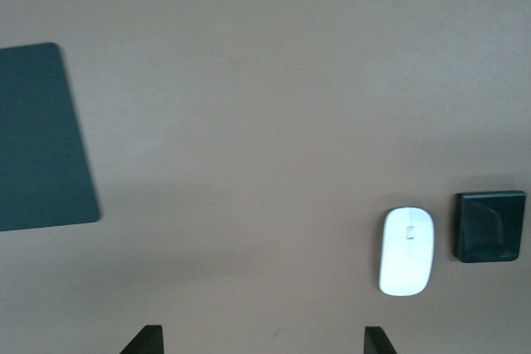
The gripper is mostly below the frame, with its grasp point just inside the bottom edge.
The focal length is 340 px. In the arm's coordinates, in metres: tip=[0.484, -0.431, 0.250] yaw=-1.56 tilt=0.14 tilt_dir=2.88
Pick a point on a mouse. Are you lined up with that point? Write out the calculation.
Mouse: at (408, 234)
Where the gripper would land: (284, 219)
Offset right in the image ≈ 0.145 m
Offset up in the image ≈ -0.015 m
Image right, in the arm's axes = (cos(yaw), sin(yaw)) = (cos(-1.56), sin(-1.56)) = (0.011, -1.000)
Image up, in the arm's axes = (-sin(yaw), cos(yaw)) = (1.000, 0.011)
Move = offset right * image right + offset up * image up = 0.145 * (0.011, -1.000) + (-0.015) * (1.000, 0.011) = (-0.013, -0.145) m
Target = tip + move = (0.484, -0.431) + (-0.013, -0.145) = (0.471, -0.576) m
Distance to move = sqrt((-0.013)^2 + (-0.145)^2) = 0.146 m
Lined up (within 0.02 m)? 0.146 >= 0.02, so no
